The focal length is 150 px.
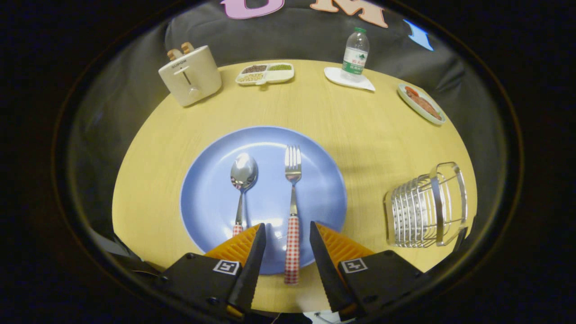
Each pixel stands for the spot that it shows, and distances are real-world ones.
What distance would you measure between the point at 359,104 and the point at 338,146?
0.158 m

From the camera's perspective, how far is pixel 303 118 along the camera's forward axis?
0.249 m

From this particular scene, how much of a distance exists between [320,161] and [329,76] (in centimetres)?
32.8

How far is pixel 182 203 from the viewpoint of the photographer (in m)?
0.141

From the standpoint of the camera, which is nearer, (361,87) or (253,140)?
(253,140)

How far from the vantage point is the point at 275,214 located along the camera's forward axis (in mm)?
165

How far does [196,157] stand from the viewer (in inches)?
6.75

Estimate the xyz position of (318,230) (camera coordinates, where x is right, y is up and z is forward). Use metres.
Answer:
(0.025, -0.067, 0.125)

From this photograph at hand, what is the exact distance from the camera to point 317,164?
189 mm

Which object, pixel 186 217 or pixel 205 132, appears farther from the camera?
pixel 205 132

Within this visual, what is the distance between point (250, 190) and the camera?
0.592 ft

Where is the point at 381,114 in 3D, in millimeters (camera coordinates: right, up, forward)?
(198, 134, 260)

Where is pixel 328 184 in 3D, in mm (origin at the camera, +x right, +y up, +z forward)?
(46, -23, 175)

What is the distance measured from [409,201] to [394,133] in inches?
7.16

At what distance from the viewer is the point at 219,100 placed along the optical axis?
11.50 inches

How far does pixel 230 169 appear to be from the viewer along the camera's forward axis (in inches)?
7.52

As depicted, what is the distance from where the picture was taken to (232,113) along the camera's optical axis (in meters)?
0.262

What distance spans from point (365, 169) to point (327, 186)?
0.242ft

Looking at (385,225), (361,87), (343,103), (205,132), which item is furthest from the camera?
(361,87)

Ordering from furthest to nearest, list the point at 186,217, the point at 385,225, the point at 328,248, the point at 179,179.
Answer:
the point at 179,179 > the point at 385,225 > the point at 186,217 > the point at 328,248

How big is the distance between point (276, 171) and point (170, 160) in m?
0.213

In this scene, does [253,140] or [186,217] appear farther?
[253,140]

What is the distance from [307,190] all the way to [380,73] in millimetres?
654
